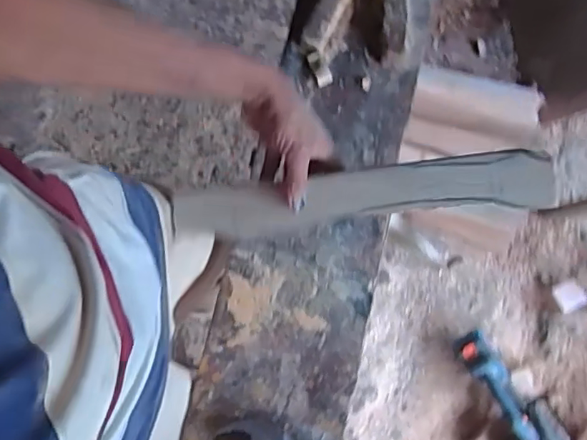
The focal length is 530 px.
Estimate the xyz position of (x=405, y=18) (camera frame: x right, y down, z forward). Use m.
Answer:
(0.170, -0.306, 0.794)

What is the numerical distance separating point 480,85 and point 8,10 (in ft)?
3.950

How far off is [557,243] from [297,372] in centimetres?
93.2

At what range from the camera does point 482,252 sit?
1360 millimetres

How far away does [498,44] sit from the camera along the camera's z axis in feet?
4.887

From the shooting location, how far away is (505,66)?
4.840 ft

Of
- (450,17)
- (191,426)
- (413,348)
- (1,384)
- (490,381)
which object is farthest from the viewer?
(450,17)

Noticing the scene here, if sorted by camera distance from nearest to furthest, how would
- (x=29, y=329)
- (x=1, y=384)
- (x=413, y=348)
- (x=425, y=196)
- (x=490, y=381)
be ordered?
(x=1, y=384)
(x=29, y=329)
(x=425, y=196)
(x=490, y=381)
(x=413, y=348)

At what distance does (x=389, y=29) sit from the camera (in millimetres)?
795

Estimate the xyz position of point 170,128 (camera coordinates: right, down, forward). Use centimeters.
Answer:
(-34.5, -25.7, 151.9)

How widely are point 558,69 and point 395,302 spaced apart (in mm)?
757

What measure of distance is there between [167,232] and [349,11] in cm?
45.7

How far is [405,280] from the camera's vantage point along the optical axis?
4.526 feet

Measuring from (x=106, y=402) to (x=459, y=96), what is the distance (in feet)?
4.011

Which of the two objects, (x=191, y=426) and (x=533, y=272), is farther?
(x=533, y=272)

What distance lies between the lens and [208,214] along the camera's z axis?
0.635 m

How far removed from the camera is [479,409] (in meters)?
1.301

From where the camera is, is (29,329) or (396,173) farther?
(396,173)

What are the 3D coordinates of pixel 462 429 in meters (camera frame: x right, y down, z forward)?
(0.422, 0.523, 1.294)

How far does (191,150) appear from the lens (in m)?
1.511

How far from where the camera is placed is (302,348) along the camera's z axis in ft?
2.381

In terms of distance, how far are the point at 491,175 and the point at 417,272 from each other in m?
0.854

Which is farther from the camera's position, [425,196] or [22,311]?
[425,196]
